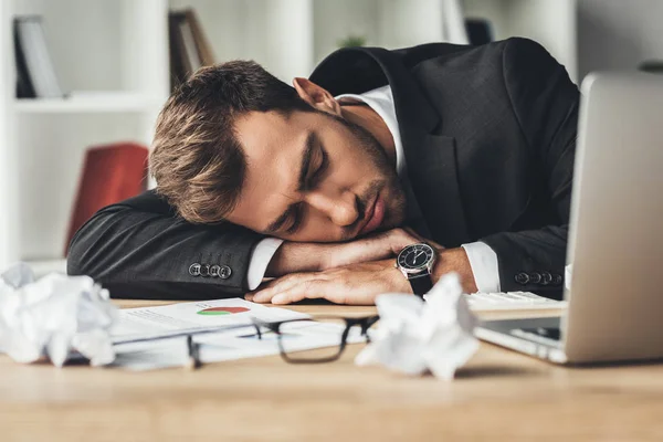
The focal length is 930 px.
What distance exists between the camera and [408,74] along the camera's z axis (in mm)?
2033

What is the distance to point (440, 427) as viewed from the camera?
1.97 feet

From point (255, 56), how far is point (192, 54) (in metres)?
0.35

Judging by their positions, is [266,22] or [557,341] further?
[266,22]

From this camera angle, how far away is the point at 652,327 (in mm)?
737

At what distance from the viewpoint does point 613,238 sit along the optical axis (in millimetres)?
692

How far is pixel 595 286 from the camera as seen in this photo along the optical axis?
0.70 m

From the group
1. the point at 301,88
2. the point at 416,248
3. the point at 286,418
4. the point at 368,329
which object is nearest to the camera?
the point at 286,418

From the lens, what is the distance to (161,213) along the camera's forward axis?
1.85 metres

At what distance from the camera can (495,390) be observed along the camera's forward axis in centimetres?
67

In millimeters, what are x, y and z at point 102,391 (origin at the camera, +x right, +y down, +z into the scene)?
(-171, 127, 694)

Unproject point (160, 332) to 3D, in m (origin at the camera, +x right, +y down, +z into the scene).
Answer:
(-0.18, 0.12, 0.98)

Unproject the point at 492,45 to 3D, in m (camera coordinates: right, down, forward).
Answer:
(0.35, -0.38, 2.03)

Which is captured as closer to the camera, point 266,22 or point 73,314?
point 73,314

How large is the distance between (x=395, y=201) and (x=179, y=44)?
1556 mm

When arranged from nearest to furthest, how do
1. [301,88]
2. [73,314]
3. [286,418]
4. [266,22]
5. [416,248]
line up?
[286,418], [73,314], [416,248], [301,88], [266,22]

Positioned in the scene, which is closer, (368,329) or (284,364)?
(284,364)

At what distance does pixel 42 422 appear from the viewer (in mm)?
624

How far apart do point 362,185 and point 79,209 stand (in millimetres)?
1636

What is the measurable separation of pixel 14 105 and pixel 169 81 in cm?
49

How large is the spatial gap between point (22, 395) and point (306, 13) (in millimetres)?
2582

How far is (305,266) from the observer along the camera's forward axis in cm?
162

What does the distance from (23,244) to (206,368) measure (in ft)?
7.95
